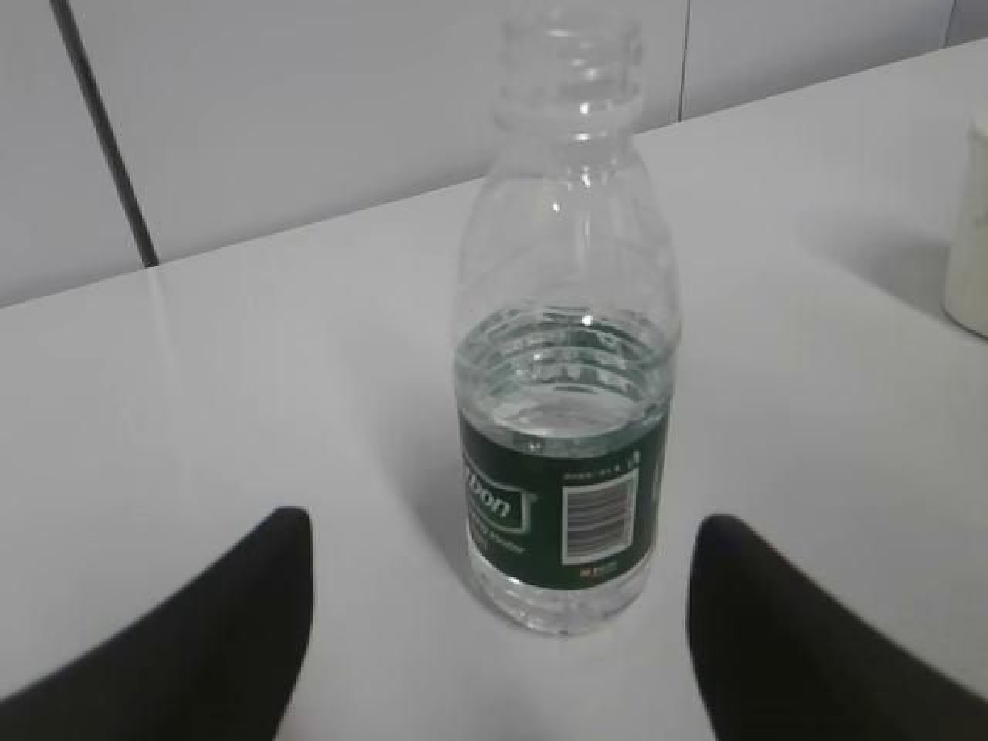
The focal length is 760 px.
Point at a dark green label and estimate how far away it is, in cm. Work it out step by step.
Pixel: (564, 524)
Edges: (469, 502), (658, 501)
Apparent size = sqrt((658 - 469)^2 + (502 - 501)^2) = 189 px
Physical size: about 5.4 cm
Distance = focal length * physical size / apparent size = 760 * 5.4 / 189 = 21.7 cm
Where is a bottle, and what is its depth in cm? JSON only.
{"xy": [567, 304], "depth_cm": 18.3}
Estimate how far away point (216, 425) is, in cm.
32.5
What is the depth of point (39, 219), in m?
0.41
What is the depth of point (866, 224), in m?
0.44
